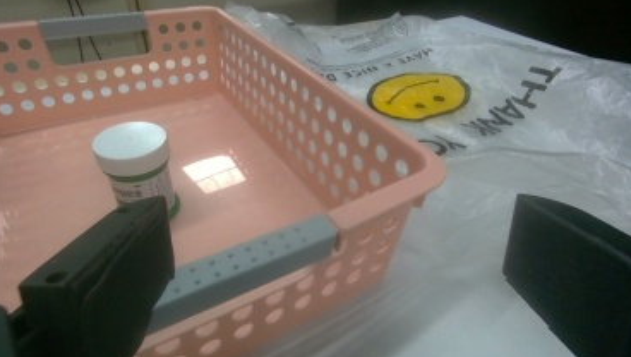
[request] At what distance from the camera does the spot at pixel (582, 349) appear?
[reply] 72 millimeters
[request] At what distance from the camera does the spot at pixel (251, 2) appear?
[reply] 1624 millimeters
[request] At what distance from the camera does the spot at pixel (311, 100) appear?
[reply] 239 millimeters
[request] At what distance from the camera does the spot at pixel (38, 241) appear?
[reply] 218 millimeters
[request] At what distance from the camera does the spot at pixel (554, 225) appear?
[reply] 77 millimeters
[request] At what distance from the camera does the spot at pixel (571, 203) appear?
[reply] 286 millimeters
